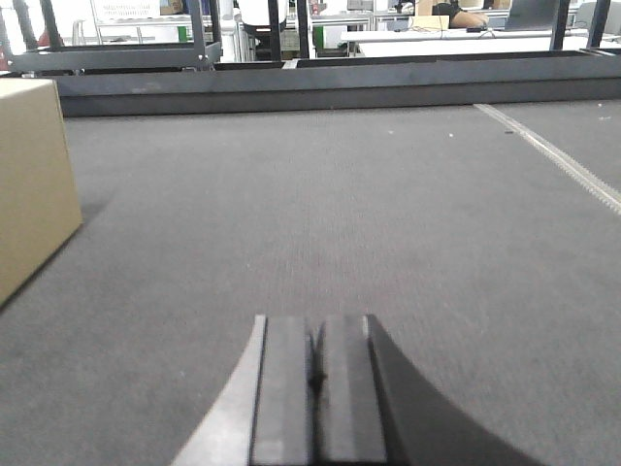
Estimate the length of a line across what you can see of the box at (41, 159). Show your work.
Actual size ~ 16.8 cm
Edges: (41, 80), (41, 266)
Size in pixels = 266 - 80 = 186 px
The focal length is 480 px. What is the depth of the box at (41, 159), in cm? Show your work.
Depth = focal length * actual size / size in pixels = 480 * 16.8 / 186 = 43.4 cm
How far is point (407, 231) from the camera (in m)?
0.475
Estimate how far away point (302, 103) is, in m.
0.956
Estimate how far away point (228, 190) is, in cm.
60.0
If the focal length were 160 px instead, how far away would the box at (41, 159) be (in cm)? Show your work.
Depth = focal length * actual size / size in pixels = 160 * 16.8 / 186 = 14.5 cm
